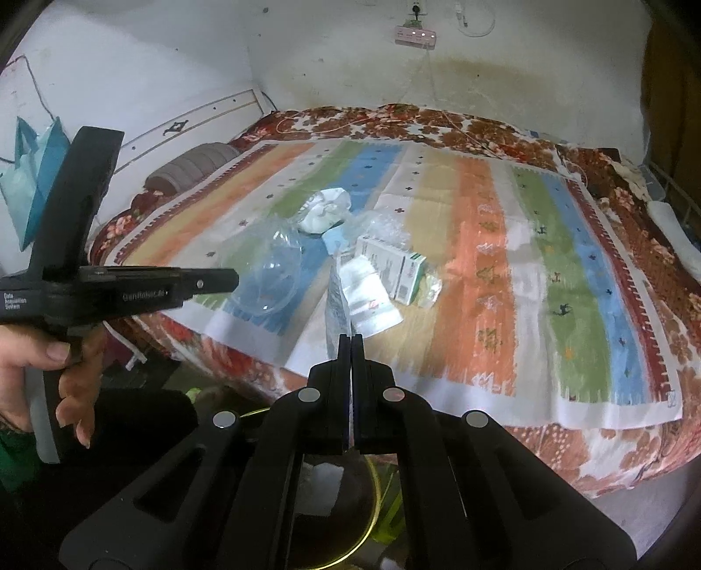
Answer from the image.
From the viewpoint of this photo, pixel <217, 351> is 37.0 cm away.
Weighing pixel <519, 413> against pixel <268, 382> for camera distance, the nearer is pixel <519, 413>.
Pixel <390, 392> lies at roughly 8.0 cm from the camera.
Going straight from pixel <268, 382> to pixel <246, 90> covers 157.5 cm.
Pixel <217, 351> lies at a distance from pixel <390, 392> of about 36.8 cm.
